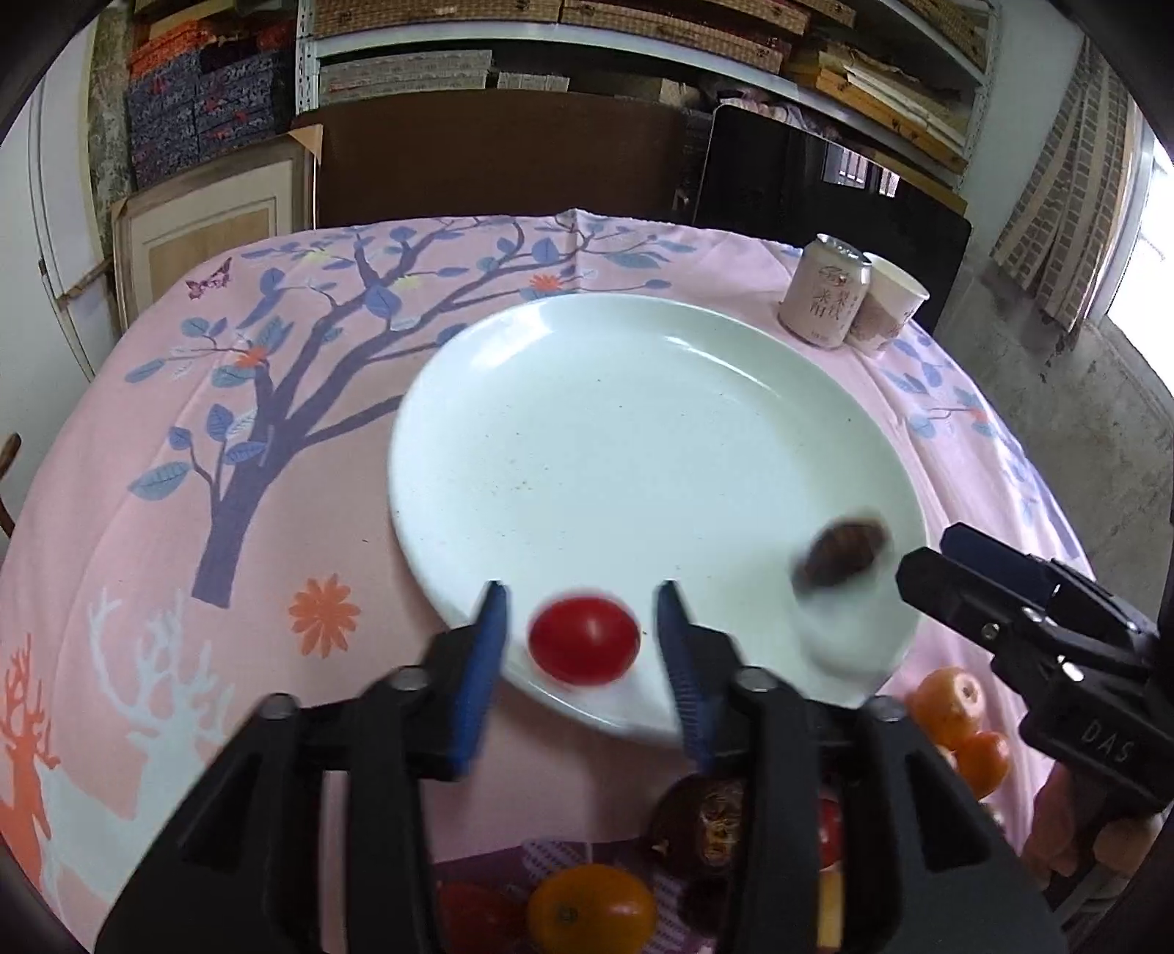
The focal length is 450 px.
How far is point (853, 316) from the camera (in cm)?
31.8
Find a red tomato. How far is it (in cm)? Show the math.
Position in the image: (585, 641)
Edge pixels: (529, 640), (640, 640)
Apparent size = 640 - 529 = 111 px
True size ≈ 2.9 cm
Depth = focal length × true size / apparent size = 450 × 2.9 / 111 = 11.8 cm
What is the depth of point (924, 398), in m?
0.31
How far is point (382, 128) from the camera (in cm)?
66.6
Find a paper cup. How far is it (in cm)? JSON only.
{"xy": [894, 296], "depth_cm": 29.3}
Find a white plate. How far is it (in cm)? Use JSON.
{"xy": [617, 445], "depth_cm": 21.9}
